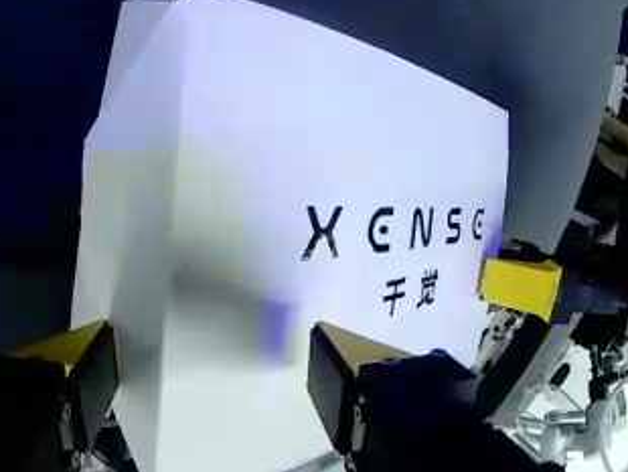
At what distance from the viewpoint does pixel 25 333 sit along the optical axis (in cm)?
13.9

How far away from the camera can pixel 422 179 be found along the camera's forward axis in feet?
0.50

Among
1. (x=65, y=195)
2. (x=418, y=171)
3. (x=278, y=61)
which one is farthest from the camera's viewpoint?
(x=418, y=171)

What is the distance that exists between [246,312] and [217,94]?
0.179 feet

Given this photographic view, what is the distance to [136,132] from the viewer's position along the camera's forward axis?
100mm

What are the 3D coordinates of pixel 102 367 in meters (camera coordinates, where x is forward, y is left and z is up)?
(0.097, 0.052, -0.036)

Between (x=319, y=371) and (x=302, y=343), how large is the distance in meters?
0.02

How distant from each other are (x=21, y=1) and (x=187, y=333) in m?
0.10

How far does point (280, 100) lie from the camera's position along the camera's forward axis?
10.2 cm

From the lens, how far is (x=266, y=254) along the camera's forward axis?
4.25 inches

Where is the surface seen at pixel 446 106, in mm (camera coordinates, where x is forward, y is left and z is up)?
(159, -54, 49)

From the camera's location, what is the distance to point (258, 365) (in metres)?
0.12

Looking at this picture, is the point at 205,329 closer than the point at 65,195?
Yes

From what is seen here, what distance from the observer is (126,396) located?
4.31 inches

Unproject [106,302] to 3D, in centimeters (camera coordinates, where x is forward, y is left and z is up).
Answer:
(11.5, 6.0, -2.1)

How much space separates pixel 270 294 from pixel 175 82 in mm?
59

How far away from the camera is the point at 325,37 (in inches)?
4.26

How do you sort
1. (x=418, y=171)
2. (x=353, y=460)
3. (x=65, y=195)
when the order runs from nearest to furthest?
1. (x=353, y=460)
2. (x=65, y=195)
3. (x=418, y=171)

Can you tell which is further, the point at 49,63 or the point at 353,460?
the point at 49,63

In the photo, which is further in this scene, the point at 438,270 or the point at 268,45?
the point at 438,270

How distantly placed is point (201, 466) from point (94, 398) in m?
0.04

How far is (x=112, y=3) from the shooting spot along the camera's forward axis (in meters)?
0.10
